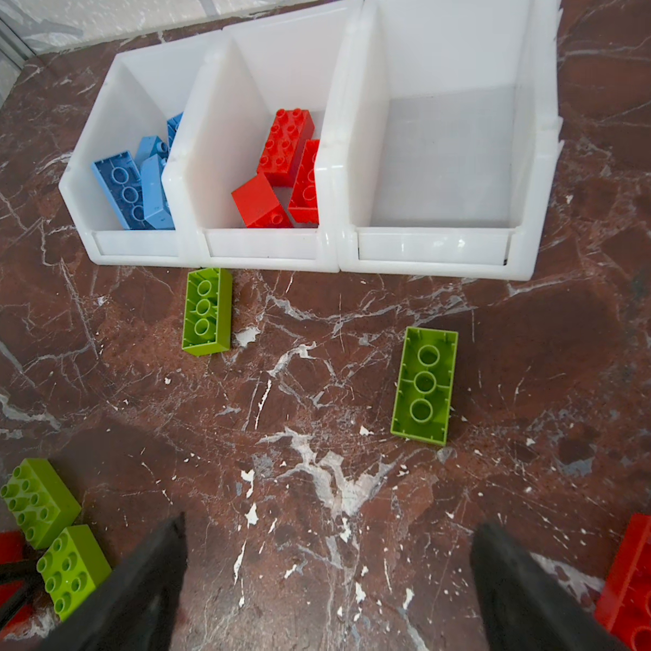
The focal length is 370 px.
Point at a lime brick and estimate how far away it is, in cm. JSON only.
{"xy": [74, 568], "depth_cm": 25.8}
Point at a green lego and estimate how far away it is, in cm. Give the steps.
Position in the image: (429, 349)
Endpoints: (418, 439), (430, 329)
Span in the image = sqrt((430 - 418)**2 + (439 - 329)**2) = 111 px
True span ~ 6.4 cm
Depth = focal length * true span / span in the image = 370 * 6.4 / 111 = 21.3 cm
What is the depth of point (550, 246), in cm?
24.6
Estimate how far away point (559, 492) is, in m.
0.203
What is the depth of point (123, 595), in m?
0.067
